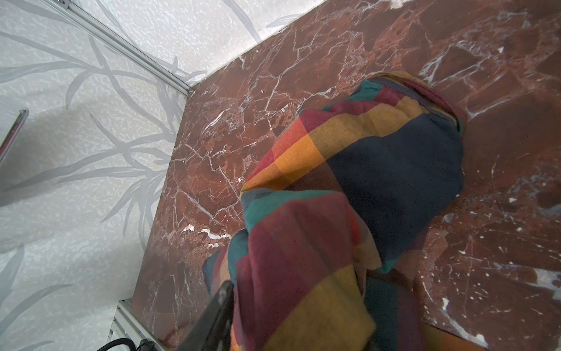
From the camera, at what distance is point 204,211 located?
0.471 m

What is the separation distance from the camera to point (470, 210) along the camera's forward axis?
19.5 centimetres

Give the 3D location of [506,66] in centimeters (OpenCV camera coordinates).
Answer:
(24.7, -11.0, 20.9)

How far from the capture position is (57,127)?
1.748 ft

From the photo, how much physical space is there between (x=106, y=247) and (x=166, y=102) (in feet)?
1.654

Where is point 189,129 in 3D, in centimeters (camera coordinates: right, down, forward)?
(-27.5, -14.5, 65.0)

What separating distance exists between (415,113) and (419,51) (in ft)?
0.452

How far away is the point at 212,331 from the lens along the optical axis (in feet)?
0.213

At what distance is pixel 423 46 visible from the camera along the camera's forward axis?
0.882 ft

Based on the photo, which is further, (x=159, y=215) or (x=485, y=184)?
(x=159, y=215)

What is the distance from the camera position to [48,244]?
509 millimetres

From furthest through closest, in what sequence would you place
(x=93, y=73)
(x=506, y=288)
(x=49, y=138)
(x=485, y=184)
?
1. (x=93, y=73)
2. (x=49, y=138)
3. (x=485, y=184)
4. (x=506, y=288)

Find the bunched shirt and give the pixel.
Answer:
(379, 170)

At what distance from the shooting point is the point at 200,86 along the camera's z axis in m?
0.692

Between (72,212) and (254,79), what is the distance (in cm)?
60.5

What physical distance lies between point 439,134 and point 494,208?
3.17 inches

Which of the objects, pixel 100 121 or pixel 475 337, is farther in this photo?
pixel 100 121

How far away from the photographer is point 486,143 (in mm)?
201
